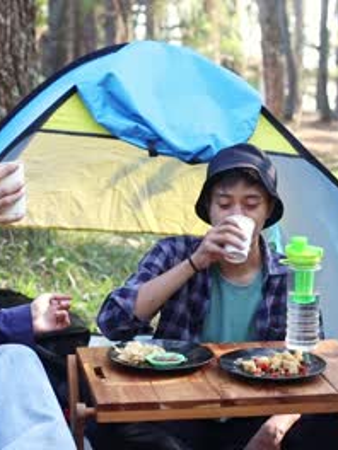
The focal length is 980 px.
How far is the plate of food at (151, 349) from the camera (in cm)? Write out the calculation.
Opposite edges: (108, 353), (213, 357)
True span ≈ 31.2 cm
Span in the image = √((213 - 108)² + (357 - 353)²) = 105 px
Depth = focal length × true span / span in the image = 980 × 31.2 / 105 = 291.2 cm
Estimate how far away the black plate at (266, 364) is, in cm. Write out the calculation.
Opposite edges: (219, 364), (326, 364)
True span ≈ 31.6 cm
Span in the image = 326 - 219 = 107 px
Depth = focal length × true span / span in the image = 980 × 31.6 / 107 = 289.4 cm
